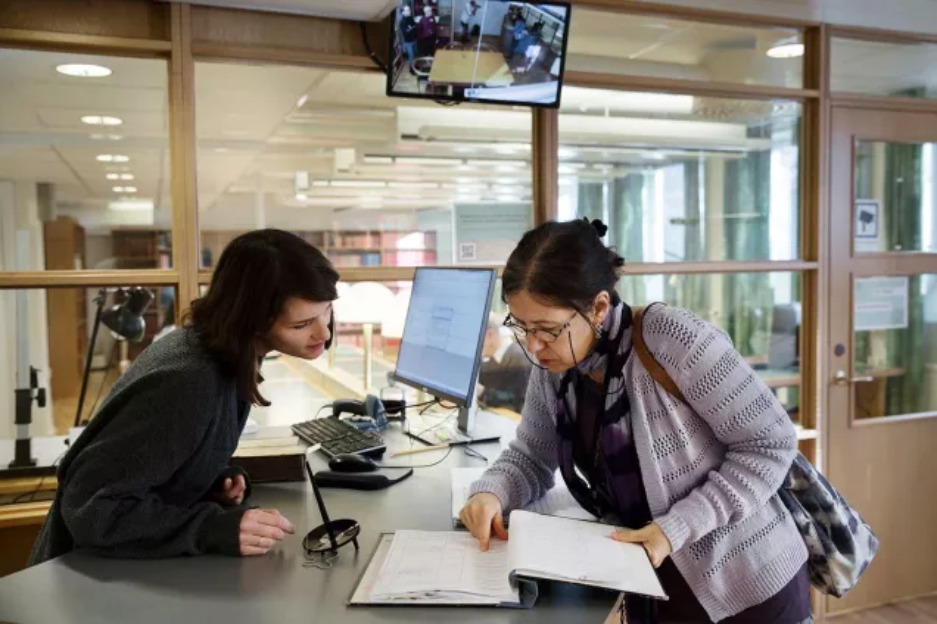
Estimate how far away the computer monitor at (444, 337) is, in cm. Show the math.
Edge pixels: (462, 267), (436, 397)
True size ≈ 36.1 cm
Size in the image = √((462 - 436)² + (397 - 267)²) = 133 px
Focal length ≈ 800 px
Depth = focal length · true size / size in the image = 800 · 36.1 / 133 = 217.1 cm
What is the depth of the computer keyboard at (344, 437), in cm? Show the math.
Edge pixels: (298, 423), (378, 456)
True size ≈ 23.4 cm
Size in the image = √((378 - 298)² + (456 - 423)²) = 87 px
Depth = focal length · true size / size in the image = 800 · 23.4 / 87 = 215.2 cm
